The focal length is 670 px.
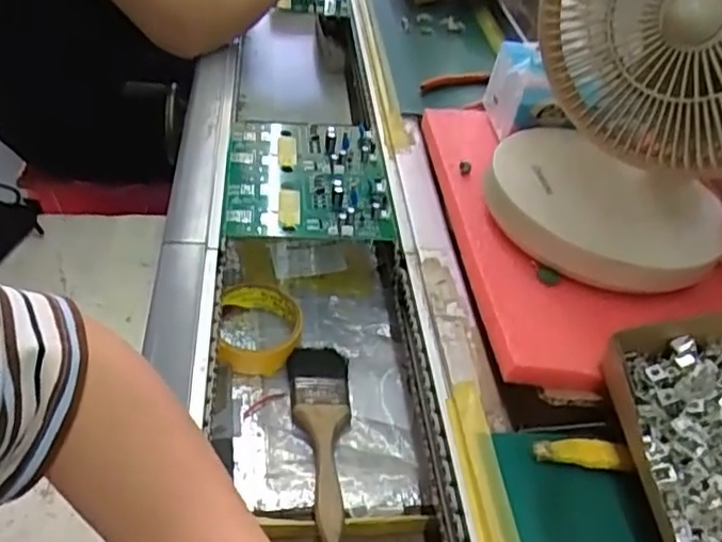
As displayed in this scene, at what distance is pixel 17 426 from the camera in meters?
0.300

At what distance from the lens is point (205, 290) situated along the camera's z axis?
53.0cm

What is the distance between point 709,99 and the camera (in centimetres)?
44.7

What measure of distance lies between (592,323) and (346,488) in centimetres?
21.9

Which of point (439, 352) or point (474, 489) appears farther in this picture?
point (439, 352)

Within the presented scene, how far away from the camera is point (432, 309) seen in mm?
535

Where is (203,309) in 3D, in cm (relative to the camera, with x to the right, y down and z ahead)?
(-12.6, 3.1, 52.2)

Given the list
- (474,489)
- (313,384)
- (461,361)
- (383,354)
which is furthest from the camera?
(383,354)

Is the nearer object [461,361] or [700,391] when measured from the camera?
[700,391]

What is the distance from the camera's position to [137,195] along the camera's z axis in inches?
37.96

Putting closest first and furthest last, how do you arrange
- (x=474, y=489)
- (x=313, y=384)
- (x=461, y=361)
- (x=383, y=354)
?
(x=474, y=489)
(x=461, y=361)
(x=313, y=384)
(x=383, y=354)

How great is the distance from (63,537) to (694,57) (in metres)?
0.623

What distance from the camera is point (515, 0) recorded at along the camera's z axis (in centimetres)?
112.7

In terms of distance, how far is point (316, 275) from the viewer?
0.662 m

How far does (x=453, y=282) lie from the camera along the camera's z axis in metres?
0.556

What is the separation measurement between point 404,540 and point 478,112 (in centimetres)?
41.8

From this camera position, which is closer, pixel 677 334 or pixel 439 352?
pixel 677 334

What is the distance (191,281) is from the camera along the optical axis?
21.10 inches

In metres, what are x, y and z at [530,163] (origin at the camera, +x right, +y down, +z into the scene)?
(0.140, -0.089, 0.573)

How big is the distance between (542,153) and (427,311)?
0.563 ft

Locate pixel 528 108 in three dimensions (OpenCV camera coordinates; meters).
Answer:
(0.153, -0.150, 0.634)

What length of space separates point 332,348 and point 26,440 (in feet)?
1.079
